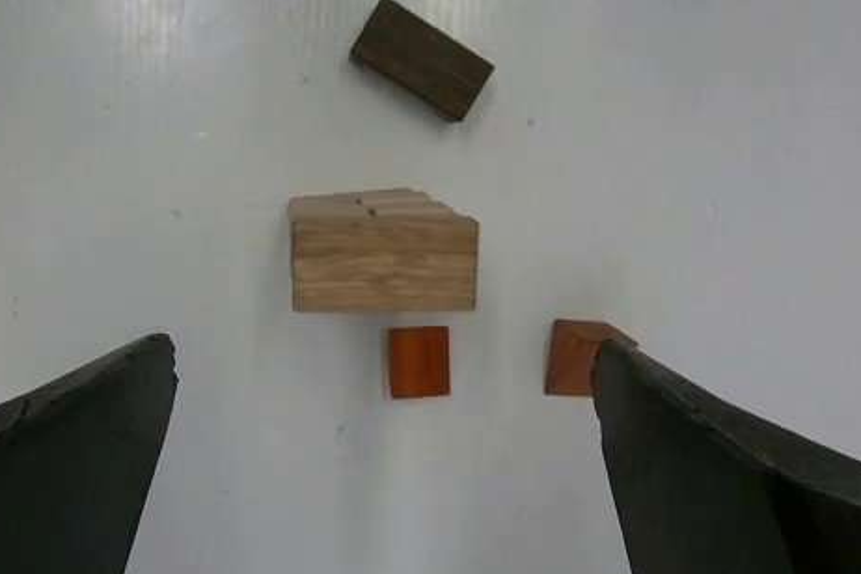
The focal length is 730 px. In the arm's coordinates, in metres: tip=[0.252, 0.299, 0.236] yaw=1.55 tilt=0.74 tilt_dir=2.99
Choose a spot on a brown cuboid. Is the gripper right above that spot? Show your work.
Brown cuboid: at (390, 248)
Where the gripper would land: (361, 281)
Gap right in the image ~ 0.009 m
Gap up in the image ~ 0.010 m
Image right, in the arm's axes = (cos(yaw), sin(yaw)) = (cos(1.55), sin(1.55)) = (0.021, 1.000)
Image up, in the arm's axes = (-sin(yaw), cos(yaw)) = (-1.000, 0.021)
Move = gap right * image right + gap up * image up = 0.009 * (0.021, 1.000) + 0.010 * (-1.000, 0.021) = (-0.010, 0.009) m
Goal = tip + move = (0.252, 0.299) + (-0.010, 0.009) = (0.242, 0.308) m
Length of the move = sqrt((-0.010)**2 + 0.009**2) = 0.013 m
Lined up (within 0.02 m)? 0.013 < 0.02, so yes
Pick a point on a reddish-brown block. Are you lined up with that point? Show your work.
Reddish-brown block: at (420, 351)
Where the gripper would land: (361, 281)
Gap right in the image ~ 0.033 m
Gap up in the image ~ -0.055 m
Image right, in the arm's axes = (cos(yaw), sin(yaw)) = (cos(1.55), sin(1.55)) = (0.021, 1.000)
Image up, in the arm's axes = (-sin(yaw), cos(yaw)) = (-1.000, 0.021)
Move = gap right * image right + gap up * image up = 0.033 * (0.021, 1.000) + (-0.055) * (-1.000, 0.021) = (0.056, 0.032) m
Goal = tip + move = (0.252, 0.299) + (0.056, 0.032) = (0.308, 0.331) m
Length of the move = sqrt(0.056**2 + 0.032**2) = 0.064 m
Lined up (within 0.02 m)? 0.064 >= 0.02, so no
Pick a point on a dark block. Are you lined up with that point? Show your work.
Dark block: at (399, 43)
Where the gripper would land: (361, 281)
Gap right in the image ~ 0.022 m
Gap up in the image ~ 0.089 m
Image right, in the arm's axes = (cos(yaw), sin(yaw)) = (cos(1.55), sin(1.55)) = (0.021, 1.000)
Image up, in the arm's axes = (-sin(yaw), cos(yaw)) = (-1.000, 0.021)
Move = gap right * image right + gap up * image up = 0.022 * (0.021, 1.000) + 0.089 * (-1.000, 0.021) = (-0.089, 0.024) m
Goal = tip + move = (0.252, 0.299) + (-0.089, 0.024) = (0.163, 0.323) m
Length of the move = sqrt((-0.089)**2 + 0.024**2) = 0.092 m
Lined up (within 0.02 m)? 0.092 >= 0.02, so no
